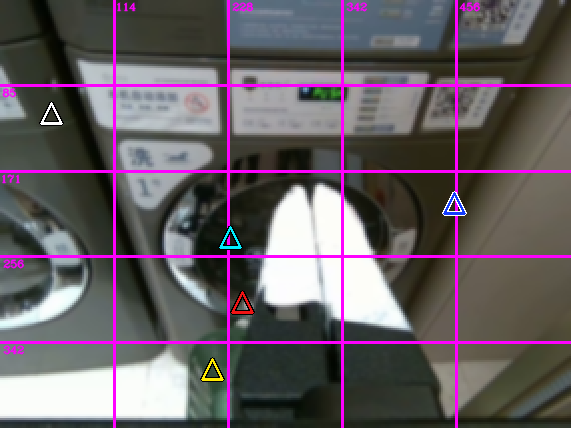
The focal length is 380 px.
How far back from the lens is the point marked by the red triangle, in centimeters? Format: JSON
{"result_cm": 92.4}
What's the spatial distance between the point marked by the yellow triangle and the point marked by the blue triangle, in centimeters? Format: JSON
{"result_cm": 71.5}
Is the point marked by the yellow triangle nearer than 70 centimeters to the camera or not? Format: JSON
{"result": false}
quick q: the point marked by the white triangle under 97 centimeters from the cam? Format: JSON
{"result": true}
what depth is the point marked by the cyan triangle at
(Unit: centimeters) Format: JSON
{"result_cm": 78.5}
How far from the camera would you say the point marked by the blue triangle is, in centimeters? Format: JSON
{"result_cm": 77.5}
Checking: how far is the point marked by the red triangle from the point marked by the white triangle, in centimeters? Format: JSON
{"result_cm": 55.5}
